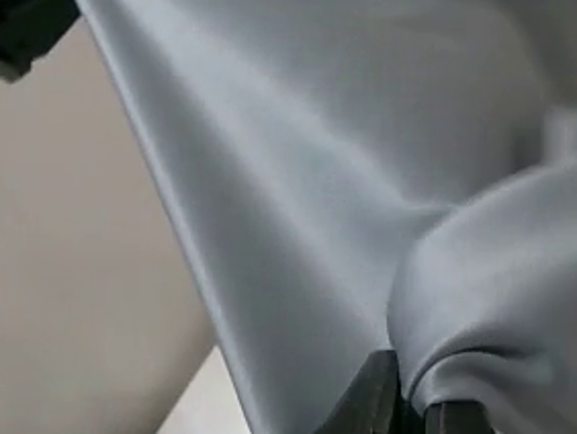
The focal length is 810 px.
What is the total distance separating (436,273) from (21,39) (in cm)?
21.1

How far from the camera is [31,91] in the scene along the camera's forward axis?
2.431 feet

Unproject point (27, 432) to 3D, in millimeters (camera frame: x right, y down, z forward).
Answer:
(-264, 224, 880)

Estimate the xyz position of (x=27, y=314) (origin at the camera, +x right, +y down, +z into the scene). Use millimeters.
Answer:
(-244, 94, 825)

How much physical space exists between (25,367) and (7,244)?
0.137 meters

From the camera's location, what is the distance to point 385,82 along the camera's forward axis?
0.198 meters

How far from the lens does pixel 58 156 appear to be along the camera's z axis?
0.773 meters

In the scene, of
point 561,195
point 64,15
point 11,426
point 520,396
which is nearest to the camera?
point 520,396

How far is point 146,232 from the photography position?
84.0 cm

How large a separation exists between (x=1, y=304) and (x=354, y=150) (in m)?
0.690

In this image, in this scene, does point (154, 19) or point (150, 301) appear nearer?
point (154, 19)

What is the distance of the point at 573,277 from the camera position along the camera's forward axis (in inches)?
5.67

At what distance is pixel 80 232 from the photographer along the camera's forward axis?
81.2cm

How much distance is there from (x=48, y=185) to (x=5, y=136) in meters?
0.058

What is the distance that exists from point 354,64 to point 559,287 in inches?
3.46

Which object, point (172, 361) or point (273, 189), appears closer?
point (273, 189)

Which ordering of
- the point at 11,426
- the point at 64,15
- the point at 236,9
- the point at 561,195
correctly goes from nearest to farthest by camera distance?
the point at 561,195
the point at 236,9
the point at 64,15
the point at 11,426

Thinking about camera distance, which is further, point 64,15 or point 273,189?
point 64,15

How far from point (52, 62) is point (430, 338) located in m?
0.662

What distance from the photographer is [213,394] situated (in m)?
0.850

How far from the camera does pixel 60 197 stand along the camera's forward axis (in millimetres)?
790

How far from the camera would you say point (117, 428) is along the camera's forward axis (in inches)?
36.47

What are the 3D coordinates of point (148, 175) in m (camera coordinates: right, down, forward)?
(-0.130, -0.039, 0.816)
